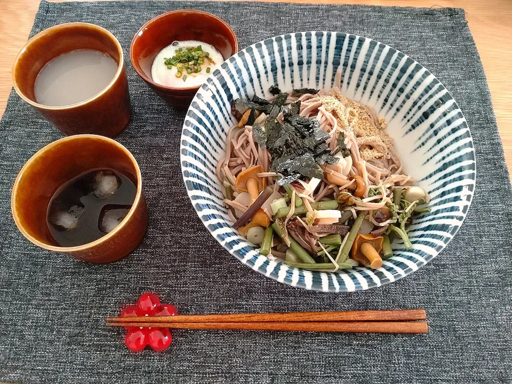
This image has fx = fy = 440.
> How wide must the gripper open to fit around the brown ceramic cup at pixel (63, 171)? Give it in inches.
3.4 inches
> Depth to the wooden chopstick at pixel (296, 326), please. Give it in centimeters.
30.0 centimeters
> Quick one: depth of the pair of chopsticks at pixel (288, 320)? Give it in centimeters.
30.1 centimeters
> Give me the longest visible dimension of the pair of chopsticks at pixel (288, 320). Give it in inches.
8.5 inches
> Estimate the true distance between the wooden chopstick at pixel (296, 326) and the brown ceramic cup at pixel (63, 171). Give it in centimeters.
19.6 centimeters
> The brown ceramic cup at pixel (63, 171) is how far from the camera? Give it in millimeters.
314 millimeters
